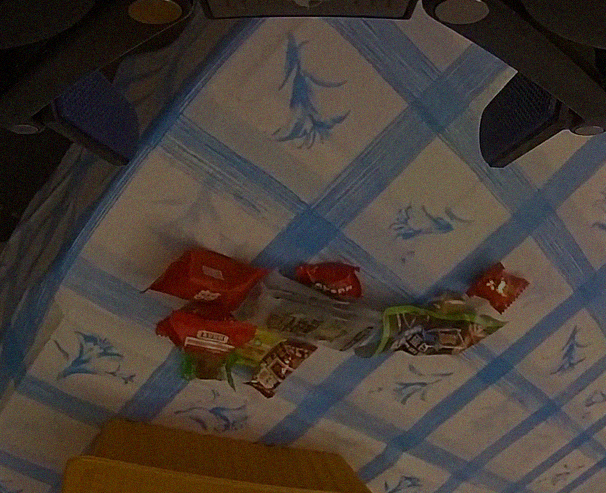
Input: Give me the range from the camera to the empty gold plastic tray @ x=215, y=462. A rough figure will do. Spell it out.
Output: Thirty-eight centimetres
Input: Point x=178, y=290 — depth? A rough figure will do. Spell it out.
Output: Thirty centimetres
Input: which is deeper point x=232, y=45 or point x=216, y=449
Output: Point x=216, y=449
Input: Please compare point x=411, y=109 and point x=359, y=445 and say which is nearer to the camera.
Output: Point x=411, y=109
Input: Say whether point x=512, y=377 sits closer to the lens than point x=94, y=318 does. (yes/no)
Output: No
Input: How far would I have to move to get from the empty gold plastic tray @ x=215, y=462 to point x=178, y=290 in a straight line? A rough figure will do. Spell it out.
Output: Sixteen centimetres
